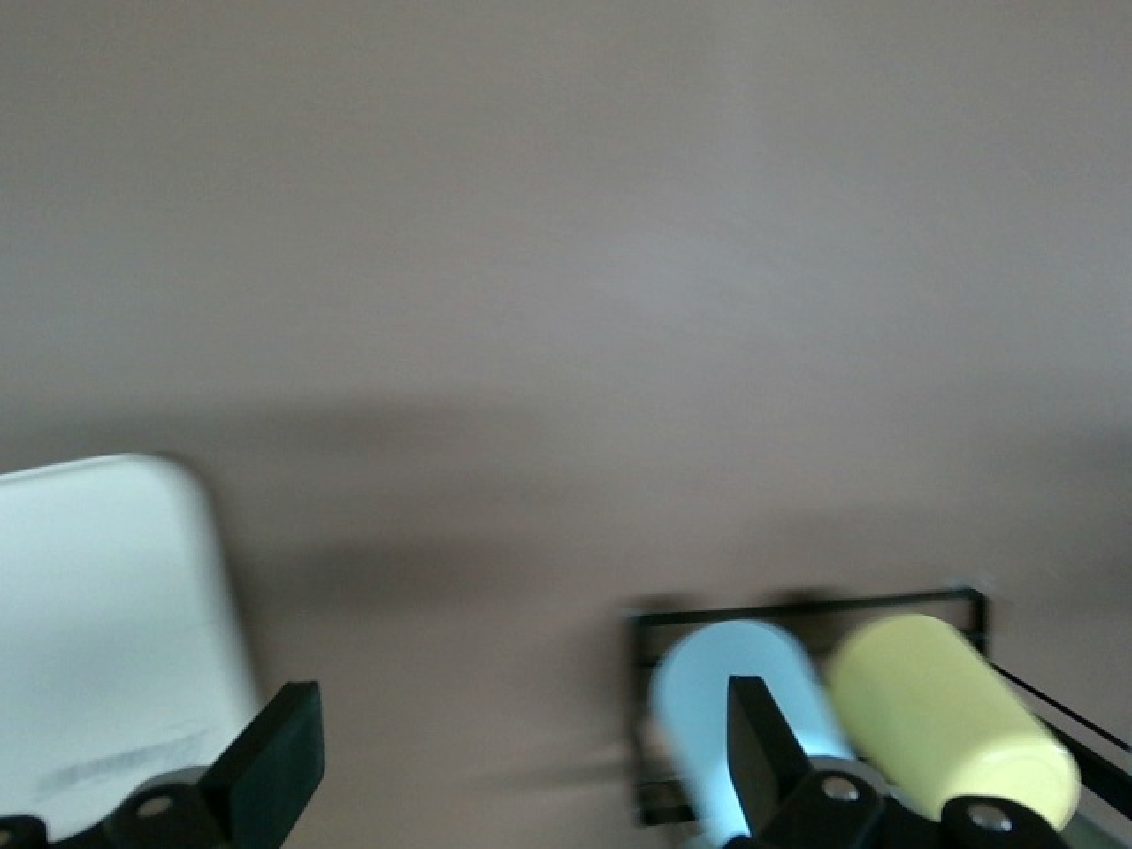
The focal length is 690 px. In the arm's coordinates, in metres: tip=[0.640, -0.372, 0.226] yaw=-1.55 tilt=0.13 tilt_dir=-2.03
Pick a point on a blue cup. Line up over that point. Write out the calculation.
Blue cup: pixel (701, 687)
Spot straight below the gripper: (508, 481)
Offset right in the picture: about 0.081 m
Offset up in the picture: about -0.073 m
Picture right, in the arm's axes = (cos(yaw), sin(yaw)) = (cos(-1.55), sin(-1.55)) = (0.021, -1.000)
Picture up, in the arm's axes = (-sin(yaw), cos(yaw)) = (1.000, 0.021)
Move = offset right * picture right + offset up * picture up = 0.081 * (0.021, -1.000) + (-0.073) * (1.000, 0.021) = (-0.071, -0.083) m
Target = tip + move = (0.640, -0.372) + (-0.071, -0.083) = (0.569, -0.455) m
Length of the move = sqrt((-0.071)^2 + (-0.083)^2) = 0.109 m
Lined up already (within 0.02 m)? 0.109 >= 0.02, so no
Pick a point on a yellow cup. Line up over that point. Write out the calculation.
Yellow cup: pixel (945, 708)
Spot straight below the gripper: (508, 481)
Offset right in the picture: about 0.184 m
Offset up in the picture: about -0.082 m
Picture right, in the arm's axes = (cos(yaw), sin(yaw)) = (cos(-1.55), sin(-1.55)) = (0.021, -1.000)
Picture up, in the arm's axes = (-sin(yaw), cos(yaw)) = (1.000, 0.021)
Move = offset right * picture right + offset up * picture up = 0.184 * (0.021, -1.000) + (-0.082) * (1.000, 0.021) = (-0.078, -0.186) m
Target = tip + move = (0.640, -0.372) + (-0.078, -0.186) = (0.562, -0.558) m
Length of the move = sqrt((-0.078)^2 + (-0.186)^2) = 0.202 m
Lined up already (within 0.02 m)? 0.202 >= 0.02, so no
